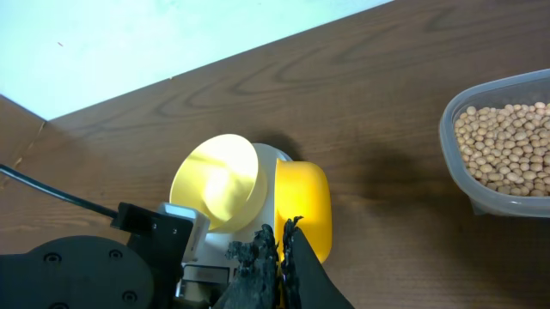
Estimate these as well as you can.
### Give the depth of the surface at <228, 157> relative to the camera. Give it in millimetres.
353 mm

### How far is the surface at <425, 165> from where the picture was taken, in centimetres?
30.2 cm

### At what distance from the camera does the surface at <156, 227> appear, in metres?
0.207 m

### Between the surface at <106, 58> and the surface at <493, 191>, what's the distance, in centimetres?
71.7 cm

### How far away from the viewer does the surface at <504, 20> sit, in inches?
13.8 in

